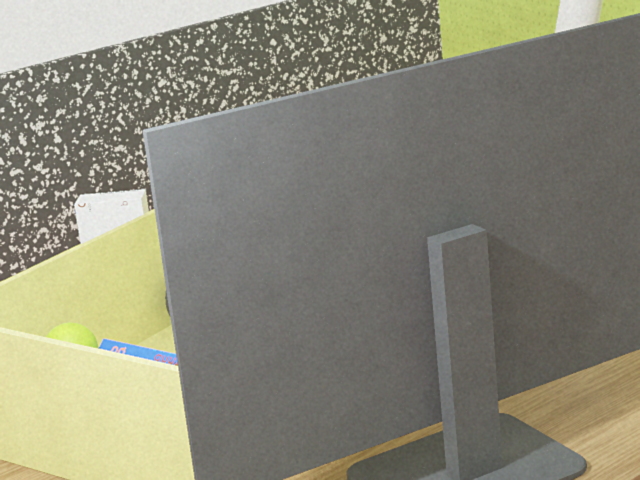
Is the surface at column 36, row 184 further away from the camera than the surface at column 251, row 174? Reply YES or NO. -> YES.
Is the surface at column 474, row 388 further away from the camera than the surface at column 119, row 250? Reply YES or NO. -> NO.
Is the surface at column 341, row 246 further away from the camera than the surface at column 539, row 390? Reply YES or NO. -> NO.
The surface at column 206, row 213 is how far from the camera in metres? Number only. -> 1.3
